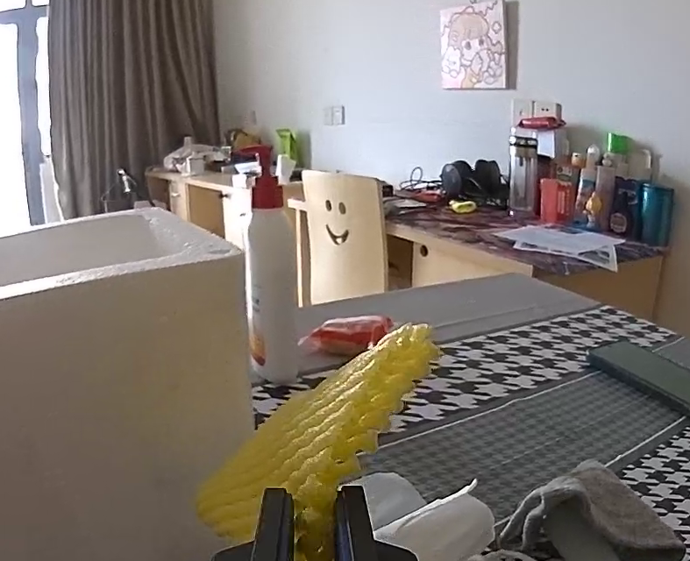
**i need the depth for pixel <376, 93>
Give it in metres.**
2.15 metres from the camera.

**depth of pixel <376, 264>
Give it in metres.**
It's 1.28 metres away.

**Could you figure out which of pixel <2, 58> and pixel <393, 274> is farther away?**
I think pixel <2, 58>.

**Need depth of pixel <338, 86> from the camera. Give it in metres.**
It's 2.38 metres away.

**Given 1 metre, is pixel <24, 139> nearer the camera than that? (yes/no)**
no

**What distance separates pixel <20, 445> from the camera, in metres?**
Its depth is about 0.18 metres.

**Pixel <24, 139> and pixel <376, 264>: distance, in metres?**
Roughly 3.16 metres.

